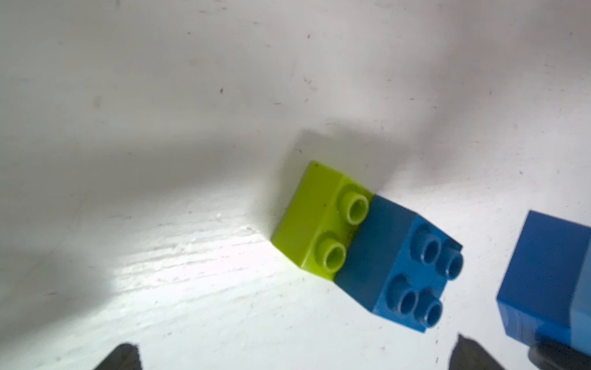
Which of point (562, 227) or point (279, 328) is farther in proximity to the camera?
point (279, 328)

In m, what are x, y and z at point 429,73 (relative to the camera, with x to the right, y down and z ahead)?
(0.055, -0.043, 0.154)

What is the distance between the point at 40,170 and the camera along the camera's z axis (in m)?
0.094

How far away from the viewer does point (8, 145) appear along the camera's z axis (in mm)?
89

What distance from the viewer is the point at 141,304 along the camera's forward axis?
0.120 m

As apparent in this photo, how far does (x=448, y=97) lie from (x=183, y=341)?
13.7cm

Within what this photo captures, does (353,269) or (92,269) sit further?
(353,269)

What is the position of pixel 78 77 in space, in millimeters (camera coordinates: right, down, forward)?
(-52, -24, 92)

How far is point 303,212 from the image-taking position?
0.436 feet

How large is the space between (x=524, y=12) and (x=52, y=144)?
0.674ft

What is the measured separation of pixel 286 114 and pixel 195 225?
0.043 meters

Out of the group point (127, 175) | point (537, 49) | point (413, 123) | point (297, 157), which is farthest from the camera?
point (537, 49)

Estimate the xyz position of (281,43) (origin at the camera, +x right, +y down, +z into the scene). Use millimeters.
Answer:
(-4, -41, 116)

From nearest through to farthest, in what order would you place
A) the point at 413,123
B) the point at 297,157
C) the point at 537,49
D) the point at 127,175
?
1. the point at 127,175
2. the point at 297,157
3. the point at 413,123
4. the point at 537,49

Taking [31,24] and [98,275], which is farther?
[98,275]

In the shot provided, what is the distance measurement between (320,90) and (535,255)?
3.32 inches

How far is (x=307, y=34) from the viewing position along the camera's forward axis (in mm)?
119

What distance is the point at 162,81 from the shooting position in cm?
10.2

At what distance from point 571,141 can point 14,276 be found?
0.956ft

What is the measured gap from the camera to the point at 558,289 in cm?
11.6

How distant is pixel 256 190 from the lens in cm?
12.9

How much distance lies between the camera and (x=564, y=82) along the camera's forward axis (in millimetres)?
222

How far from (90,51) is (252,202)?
63mm
